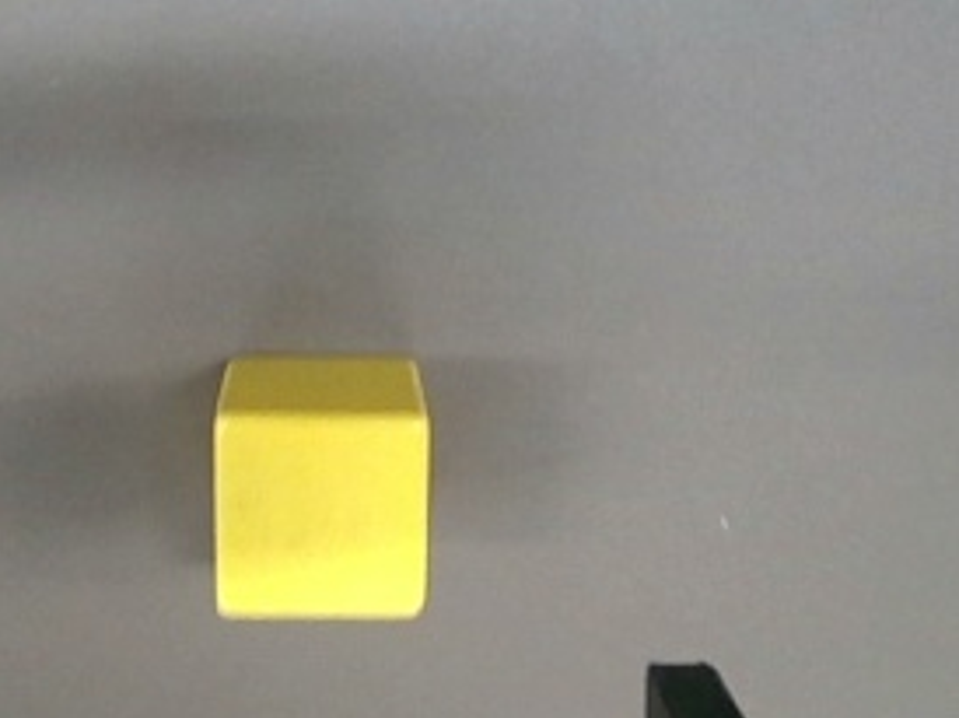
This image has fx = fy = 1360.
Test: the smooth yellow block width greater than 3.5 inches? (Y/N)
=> N
